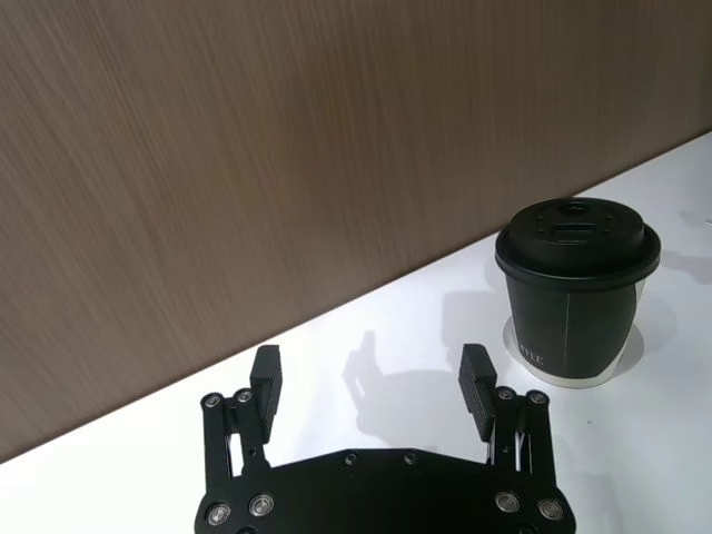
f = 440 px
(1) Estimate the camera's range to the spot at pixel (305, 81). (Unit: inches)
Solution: about 13.1 in
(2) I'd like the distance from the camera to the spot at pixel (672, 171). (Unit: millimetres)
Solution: about 514 mm
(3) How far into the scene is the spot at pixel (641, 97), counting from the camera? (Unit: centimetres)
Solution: about 51.3 cm
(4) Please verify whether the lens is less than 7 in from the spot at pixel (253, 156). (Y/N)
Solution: N
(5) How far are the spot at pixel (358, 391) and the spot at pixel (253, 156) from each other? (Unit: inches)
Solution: about 7.6 in
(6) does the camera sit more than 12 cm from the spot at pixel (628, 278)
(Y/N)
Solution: Y
